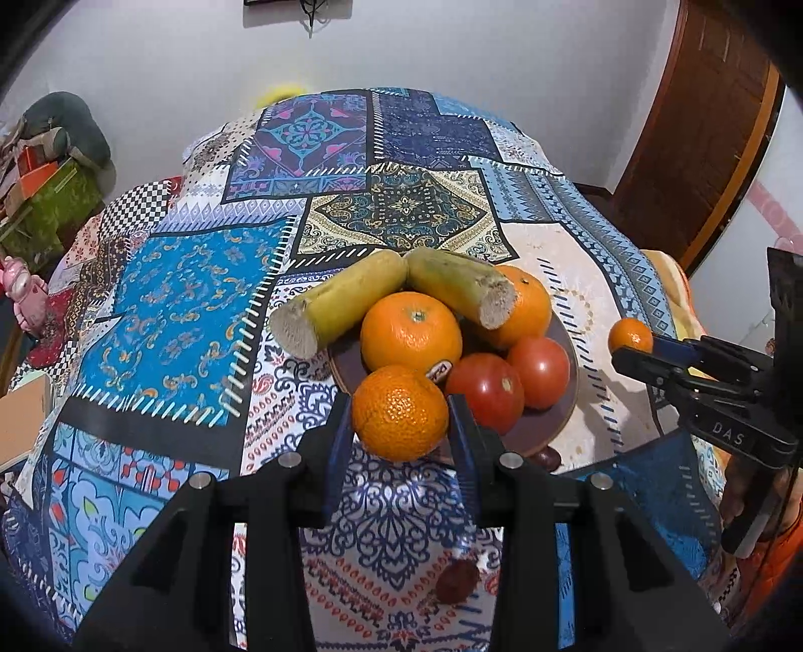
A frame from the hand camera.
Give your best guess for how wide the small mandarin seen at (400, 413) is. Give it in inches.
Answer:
1.5 in
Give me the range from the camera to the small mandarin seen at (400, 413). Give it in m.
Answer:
0.106 m
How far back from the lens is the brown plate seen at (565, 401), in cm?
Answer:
19.7 cm
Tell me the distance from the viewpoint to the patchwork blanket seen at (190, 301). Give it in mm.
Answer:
231 mm
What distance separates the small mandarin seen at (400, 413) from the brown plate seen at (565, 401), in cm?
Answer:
15.2 cm
